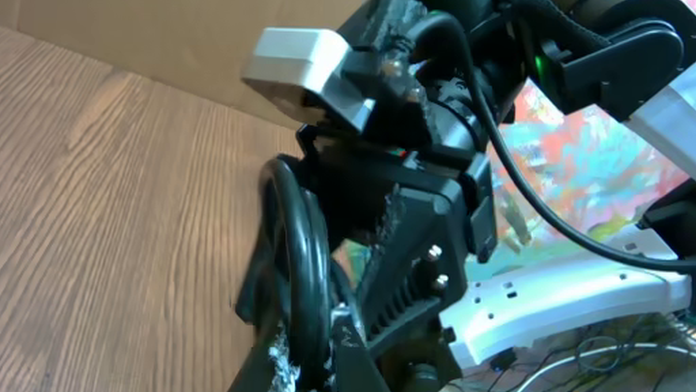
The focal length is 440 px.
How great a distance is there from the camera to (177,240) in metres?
0.551

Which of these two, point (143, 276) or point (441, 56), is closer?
point (441, 56)

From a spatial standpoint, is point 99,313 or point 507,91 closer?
point 507,91

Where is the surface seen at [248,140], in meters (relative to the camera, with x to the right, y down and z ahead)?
(-0.183, -0.101, 0.793)

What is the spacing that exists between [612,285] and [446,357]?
146 millimetres

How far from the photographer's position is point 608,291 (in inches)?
14.64

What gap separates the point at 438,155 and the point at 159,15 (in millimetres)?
693

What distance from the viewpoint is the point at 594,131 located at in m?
1.058

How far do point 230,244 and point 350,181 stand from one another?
1.388 ft

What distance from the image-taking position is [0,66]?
611mm

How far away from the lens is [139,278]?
19.07 inches

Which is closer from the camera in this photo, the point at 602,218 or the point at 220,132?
the point at 220,132

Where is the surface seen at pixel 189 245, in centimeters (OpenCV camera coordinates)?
(-20.2, 6.3, 55.3)

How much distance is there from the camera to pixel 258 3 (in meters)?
0.728

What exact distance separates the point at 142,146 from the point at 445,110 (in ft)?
1.812

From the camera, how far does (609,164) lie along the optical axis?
3.731ft

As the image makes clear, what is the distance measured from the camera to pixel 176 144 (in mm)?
684
